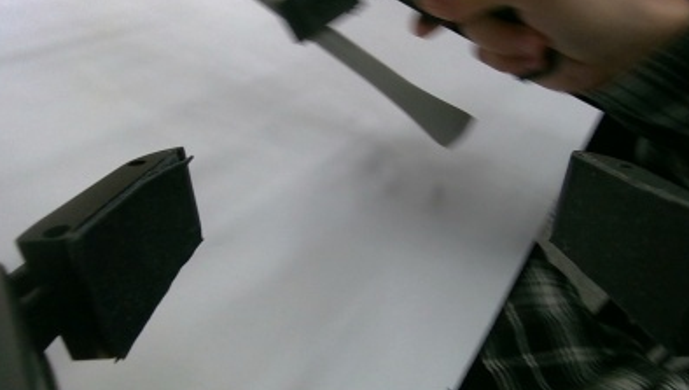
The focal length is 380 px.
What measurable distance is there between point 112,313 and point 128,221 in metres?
0.016

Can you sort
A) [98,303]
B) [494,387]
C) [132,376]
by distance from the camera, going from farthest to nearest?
[494,387] → [132,376] → [98,303]

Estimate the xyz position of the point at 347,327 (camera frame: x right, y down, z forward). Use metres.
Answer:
(0.002, 0.075, 0.212)

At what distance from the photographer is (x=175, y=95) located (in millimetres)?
302

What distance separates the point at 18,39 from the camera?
0.303 metres

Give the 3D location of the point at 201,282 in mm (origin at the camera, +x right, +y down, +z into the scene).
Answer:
(-78, 48, 210)

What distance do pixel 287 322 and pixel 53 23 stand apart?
32.5cm

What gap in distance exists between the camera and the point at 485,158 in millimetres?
342

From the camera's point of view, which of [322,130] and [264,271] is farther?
[322,130]

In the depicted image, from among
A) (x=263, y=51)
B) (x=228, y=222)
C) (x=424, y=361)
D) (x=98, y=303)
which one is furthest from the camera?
(x=263, y=51)

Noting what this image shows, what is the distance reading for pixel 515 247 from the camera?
28.1 centimetres

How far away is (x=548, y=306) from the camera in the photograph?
31.5cm

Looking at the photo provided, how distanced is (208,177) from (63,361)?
127 mm

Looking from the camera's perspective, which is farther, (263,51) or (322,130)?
(263,51)

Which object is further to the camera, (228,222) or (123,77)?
(123,77)

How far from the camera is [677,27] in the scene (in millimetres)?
196

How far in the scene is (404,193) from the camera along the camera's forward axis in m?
0.291

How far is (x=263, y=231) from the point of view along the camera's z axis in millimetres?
240

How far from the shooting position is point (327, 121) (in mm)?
324

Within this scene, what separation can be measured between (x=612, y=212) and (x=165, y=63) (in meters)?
0.343

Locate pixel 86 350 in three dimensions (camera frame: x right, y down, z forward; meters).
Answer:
(-0.043, 0.026, 0.064)

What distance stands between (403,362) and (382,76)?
15.6 centimetres

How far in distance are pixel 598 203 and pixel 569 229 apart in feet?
0.034
